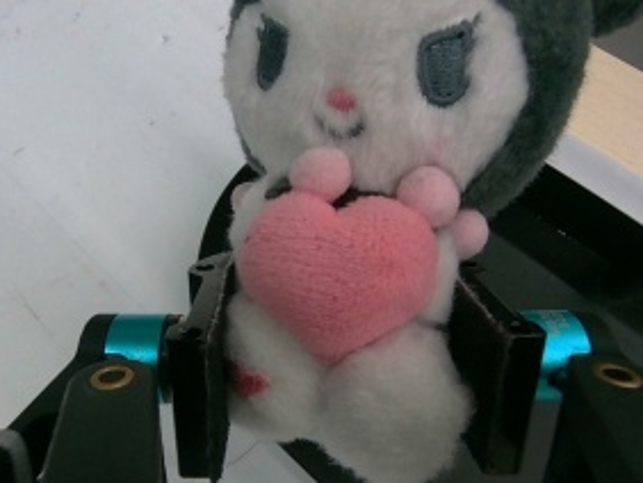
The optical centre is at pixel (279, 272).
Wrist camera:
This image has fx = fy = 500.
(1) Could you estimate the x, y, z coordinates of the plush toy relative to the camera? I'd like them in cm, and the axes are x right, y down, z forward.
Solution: (1.8, -2.6, 7.4)
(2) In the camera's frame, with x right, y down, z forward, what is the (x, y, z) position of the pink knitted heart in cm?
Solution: (0.8, -0.1, 7.2)
